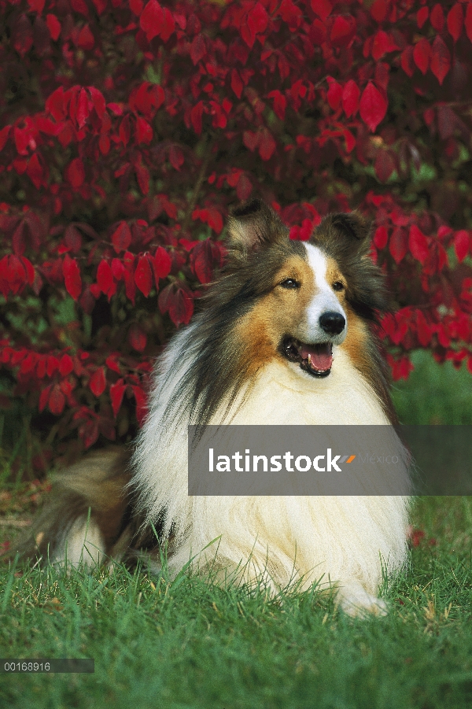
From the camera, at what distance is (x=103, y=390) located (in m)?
3.89

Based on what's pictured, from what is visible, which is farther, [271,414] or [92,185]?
[92,185]

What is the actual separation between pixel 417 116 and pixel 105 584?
2870 millimetres

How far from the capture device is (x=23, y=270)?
3.51m

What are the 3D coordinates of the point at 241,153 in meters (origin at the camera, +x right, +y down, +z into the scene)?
(0.03, -1.08, 4.11)

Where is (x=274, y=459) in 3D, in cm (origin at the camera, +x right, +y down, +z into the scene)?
(15, 41, 297)

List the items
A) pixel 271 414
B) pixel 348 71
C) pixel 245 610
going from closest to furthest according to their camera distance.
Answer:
pixel 245 610 → pixel 271 414 → pixel 348 71

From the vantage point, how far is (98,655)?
86.1 inches

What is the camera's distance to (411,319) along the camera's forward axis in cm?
405

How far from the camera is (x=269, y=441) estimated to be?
9.82 ft

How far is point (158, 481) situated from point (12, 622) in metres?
0.85

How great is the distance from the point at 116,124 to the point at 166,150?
291mm

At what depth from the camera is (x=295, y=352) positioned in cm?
302

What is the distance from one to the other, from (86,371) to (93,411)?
346 mm

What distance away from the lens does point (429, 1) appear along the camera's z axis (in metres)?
3.50

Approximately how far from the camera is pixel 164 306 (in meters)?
3.62

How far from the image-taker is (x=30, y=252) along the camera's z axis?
13.6 ft

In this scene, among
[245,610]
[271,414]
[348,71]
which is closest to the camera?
[245,610]

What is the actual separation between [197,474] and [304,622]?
2.55 ft

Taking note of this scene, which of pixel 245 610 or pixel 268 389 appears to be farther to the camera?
pixel 268 389

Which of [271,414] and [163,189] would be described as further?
[163,189]

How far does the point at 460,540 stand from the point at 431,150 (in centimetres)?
216

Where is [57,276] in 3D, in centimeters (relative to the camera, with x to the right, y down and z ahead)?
(-87, -38, 375)
